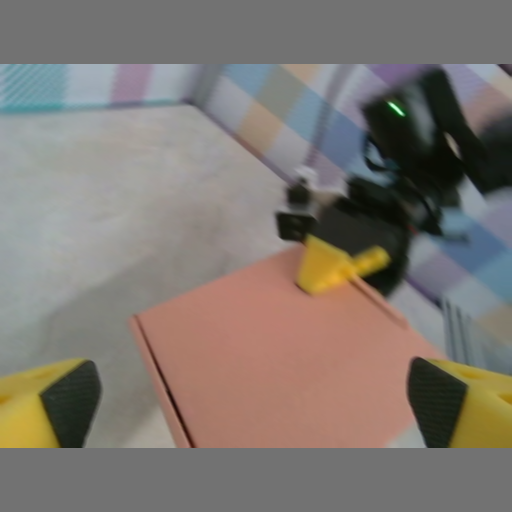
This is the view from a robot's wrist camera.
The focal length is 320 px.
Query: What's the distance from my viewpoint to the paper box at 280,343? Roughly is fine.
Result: 19 centimeters.
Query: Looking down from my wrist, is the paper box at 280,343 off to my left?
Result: No.
